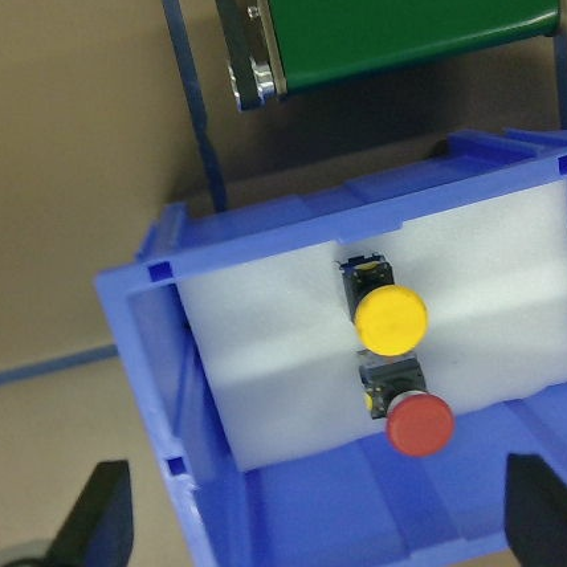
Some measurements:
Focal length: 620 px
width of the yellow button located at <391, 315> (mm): 38
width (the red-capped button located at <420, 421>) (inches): 1.4
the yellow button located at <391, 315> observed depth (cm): 32.8
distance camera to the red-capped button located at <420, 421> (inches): 13.3
